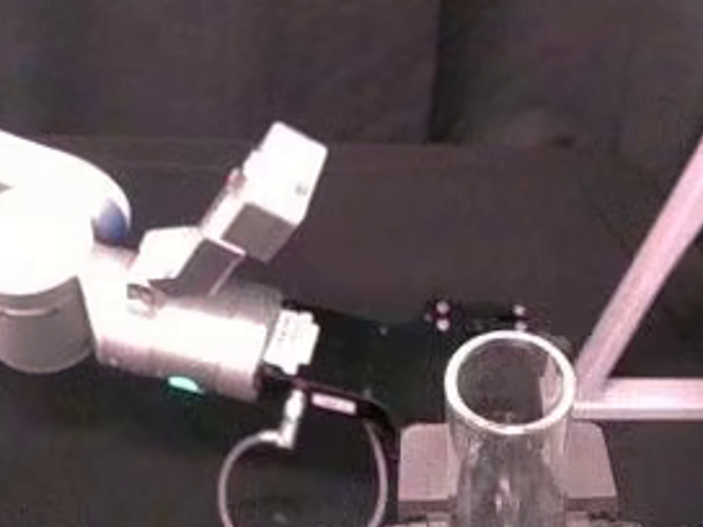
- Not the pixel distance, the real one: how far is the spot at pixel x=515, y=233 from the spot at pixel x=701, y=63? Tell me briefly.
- Close to 10.1 in.
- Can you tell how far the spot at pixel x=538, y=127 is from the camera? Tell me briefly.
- I'd say 37.7 in.
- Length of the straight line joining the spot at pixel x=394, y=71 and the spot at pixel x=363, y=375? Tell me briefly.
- Looks like 17.6 in.
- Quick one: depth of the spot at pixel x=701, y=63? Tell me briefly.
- I'd estimate 35.5 in.
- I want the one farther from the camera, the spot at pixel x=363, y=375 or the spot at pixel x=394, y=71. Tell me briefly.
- That would be the spot at pixel x=394, y=71.
